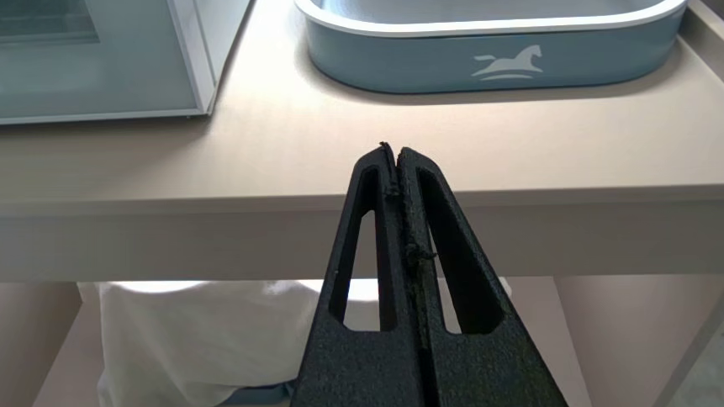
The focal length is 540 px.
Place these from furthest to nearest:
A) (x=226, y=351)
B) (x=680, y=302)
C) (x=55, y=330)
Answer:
(x=55, y=330) > (x=226, y=351) > (x=680, y=302)

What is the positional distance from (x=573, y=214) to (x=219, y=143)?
269 millimetres

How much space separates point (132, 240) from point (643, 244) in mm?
390

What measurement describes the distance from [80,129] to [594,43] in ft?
1.382

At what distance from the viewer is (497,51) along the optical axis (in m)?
0.433

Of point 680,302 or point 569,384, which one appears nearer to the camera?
point 680,302

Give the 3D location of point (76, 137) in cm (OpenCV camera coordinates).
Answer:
(-23.2, -5.4, 43.5)

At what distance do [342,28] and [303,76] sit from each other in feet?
0.229

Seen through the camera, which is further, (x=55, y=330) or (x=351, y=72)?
(x=55, y=330)

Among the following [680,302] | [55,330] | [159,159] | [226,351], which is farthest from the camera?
[55,330]

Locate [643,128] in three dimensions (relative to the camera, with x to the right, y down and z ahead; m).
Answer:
(0.212, -0.057, 0.414)

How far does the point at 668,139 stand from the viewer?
1.327ft

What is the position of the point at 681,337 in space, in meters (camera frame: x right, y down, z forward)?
(0.318, 0.133, 0.548)

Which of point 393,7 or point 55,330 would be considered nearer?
point 393,7

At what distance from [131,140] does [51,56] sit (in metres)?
0.081

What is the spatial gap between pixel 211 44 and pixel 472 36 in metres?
0.212

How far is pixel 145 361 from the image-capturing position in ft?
2.321

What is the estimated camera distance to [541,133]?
16.33 inches

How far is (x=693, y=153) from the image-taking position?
392mm

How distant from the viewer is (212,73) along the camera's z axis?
44.4 cm

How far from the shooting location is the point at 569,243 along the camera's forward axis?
41.6 cm

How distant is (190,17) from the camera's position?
0.397 m

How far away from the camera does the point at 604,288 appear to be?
0.727 metres
